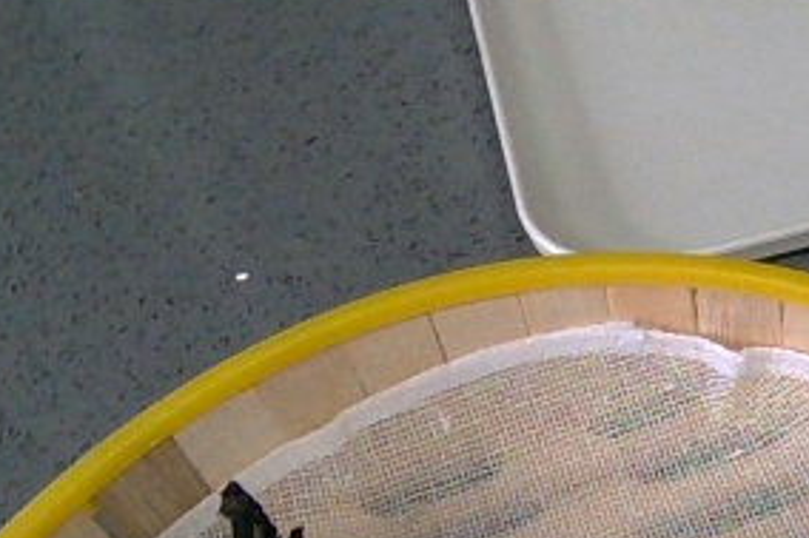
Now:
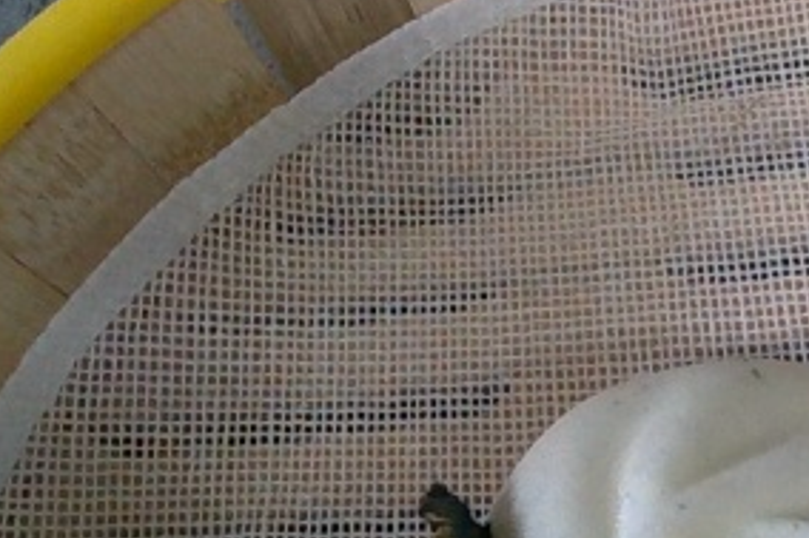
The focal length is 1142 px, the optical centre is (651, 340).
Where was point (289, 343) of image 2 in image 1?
out of view
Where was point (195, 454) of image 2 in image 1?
out of view
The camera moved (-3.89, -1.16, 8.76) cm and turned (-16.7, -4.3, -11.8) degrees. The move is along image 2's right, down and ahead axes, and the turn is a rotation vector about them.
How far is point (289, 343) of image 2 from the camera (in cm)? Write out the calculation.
Match in image 1: out of view, so can't triangulate
Estimated depth ≈ 13.0 cm
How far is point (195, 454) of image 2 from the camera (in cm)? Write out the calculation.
Match in image 1: out of view, so can't triangulate
Estimated depth ≈ 12.4 cm
